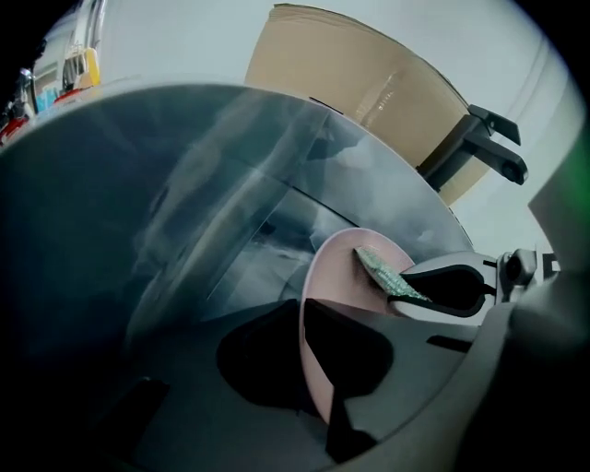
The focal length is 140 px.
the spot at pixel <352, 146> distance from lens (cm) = 15.1
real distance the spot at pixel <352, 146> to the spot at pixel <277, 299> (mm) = 193
